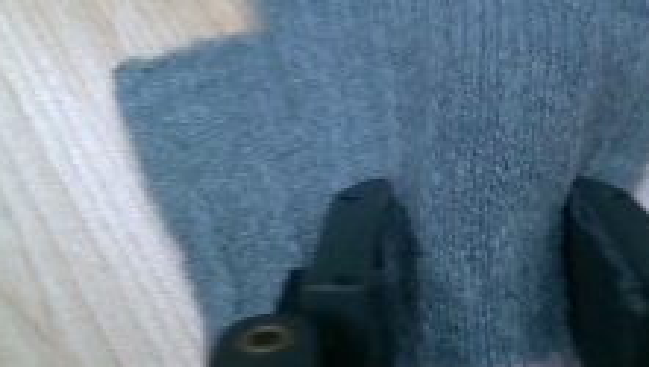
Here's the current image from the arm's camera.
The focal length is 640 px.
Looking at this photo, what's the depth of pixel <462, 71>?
Its depth is about 0.093 meters.
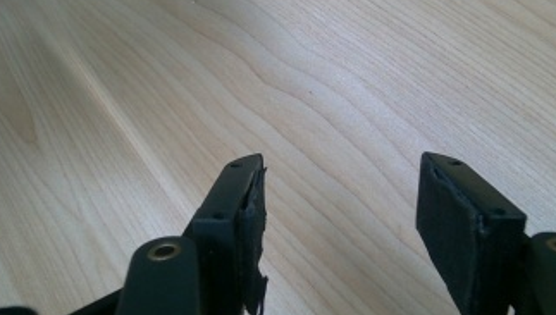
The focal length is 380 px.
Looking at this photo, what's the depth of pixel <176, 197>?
Its depth is about 0.175 meters.
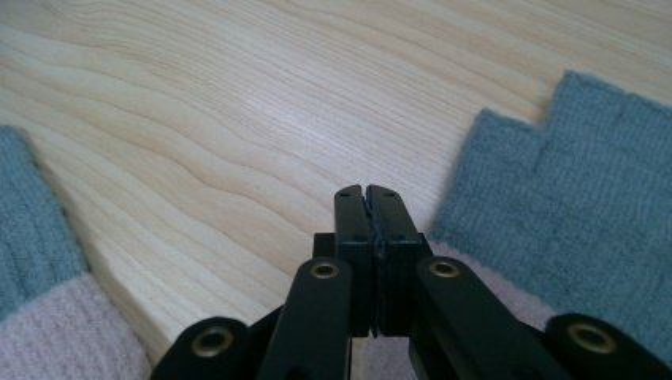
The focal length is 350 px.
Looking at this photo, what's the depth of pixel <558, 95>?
Its depth is about 0.154 meters.
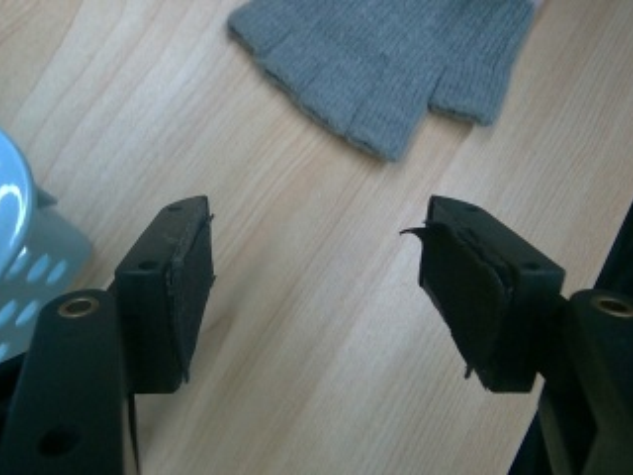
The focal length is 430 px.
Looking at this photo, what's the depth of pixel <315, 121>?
Its depth is about 0.181 meters.
